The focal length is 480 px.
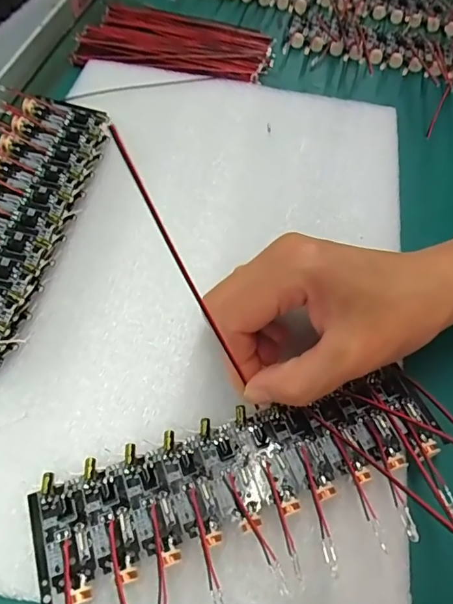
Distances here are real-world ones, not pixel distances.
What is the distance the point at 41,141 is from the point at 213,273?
121mm

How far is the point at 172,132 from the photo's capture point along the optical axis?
0.995ft

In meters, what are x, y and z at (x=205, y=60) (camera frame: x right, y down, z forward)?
(-0.015, -0.179, 0.357)

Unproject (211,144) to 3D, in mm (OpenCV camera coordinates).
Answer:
(-9, -98, 301)

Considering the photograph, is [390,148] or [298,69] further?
[298,69]

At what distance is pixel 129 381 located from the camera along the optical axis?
214 mm

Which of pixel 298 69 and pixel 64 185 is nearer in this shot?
pixel 64 185

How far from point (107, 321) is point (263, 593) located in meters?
0.131

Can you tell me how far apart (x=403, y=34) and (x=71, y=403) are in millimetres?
400

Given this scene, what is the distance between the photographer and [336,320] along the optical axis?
0.180 meters

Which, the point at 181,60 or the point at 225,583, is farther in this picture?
the point at 181,60

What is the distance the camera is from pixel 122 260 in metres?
0.251

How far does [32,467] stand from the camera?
0.627 ft

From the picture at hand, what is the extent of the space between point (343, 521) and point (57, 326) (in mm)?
150

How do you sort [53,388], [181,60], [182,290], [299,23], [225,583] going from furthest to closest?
[299,23] → [181,60] → [182,290] → [53,388] → [225,583]

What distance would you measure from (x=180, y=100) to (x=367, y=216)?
0.147 metres

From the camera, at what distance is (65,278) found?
0.788 feet

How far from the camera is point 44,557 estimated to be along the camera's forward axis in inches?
6.76

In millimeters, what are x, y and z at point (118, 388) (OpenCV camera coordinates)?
(-47, 38, 212)

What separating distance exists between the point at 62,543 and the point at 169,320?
0.332 ft

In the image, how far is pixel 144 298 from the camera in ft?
0.780

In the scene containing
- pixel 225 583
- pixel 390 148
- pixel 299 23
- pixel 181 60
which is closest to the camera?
pixel 225 583

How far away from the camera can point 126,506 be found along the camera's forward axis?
0.599 feet
